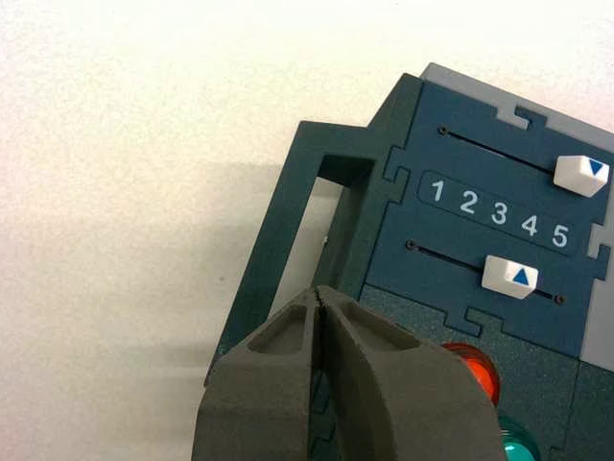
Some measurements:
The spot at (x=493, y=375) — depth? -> 170 mm
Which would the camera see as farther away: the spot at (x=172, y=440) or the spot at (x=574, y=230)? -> the spot at (x=172, y=440)
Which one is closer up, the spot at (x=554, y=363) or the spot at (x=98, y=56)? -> the spot at (x=554, y=363)
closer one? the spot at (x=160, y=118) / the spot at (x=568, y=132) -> the spot at (x=568, y=132)
